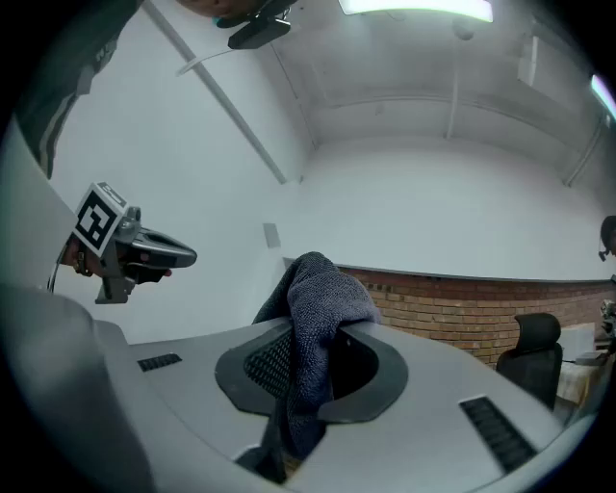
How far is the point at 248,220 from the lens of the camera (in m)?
1.097

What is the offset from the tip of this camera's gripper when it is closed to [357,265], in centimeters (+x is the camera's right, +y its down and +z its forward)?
(33.2, 8.9, 88.4)

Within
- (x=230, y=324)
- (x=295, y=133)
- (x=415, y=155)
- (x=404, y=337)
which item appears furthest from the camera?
(x=295, y=133)

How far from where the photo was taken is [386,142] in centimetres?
142.7

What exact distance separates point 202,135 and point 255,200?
2.068ft

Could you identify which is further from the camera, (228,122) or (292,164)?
(292,164)

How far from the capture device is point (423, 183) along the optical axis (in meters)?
1.038

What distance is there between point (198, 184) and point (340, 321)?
105.4 centimetres

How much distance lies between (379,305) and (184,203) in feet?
4.648

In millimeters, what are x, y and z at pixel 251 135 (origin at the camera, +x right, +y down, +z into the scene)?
(-493, -911, 995)

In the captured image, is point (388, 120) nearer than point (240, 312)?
No

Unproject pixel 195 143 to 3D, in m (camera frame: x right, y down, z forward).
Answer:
(-0.728, -0.639, 0.667)

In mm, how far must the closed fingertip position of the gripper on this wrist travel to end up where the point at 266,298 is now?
1117

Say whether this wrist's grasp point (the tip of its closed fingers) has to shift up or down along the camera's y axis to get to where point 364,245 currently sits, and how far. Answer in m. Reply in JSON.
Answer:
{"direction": "up", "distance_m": 0.052}

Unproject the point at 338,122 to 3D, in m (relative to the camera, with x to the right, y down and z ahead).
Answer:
(0.343, -1.546, 1.513)

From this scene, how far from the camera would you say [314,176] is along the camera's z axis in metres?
1.597

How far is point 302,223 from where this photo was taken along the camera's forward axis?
1351 millimetres

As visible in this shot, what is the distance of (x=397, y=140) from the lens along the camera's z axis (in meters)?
1.378

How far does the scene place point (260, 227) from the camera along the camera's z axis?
1200 mm

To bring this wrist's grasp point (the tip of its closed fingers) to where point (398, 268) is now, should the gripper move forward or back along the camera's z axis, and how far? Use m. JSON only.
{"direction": "forward", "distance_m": 0.764}

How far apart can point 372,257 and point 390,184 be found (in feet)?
2.361

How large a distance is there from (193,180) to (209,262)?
51.9 centimetres

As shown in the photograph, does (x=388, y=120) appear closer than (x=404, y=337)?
No

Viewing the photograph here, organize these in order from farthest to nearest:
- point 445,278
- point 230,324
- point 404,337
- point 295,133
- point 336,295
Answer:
point 295,133 → point 230,324 → point 445,278 → point 336,295 → point 404,337

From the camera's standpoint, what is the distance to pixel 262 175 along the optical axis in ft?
3.916

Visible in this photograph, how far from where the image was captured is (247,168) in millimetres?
1052

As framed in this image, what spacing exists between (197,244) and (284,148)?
1221 millimetres
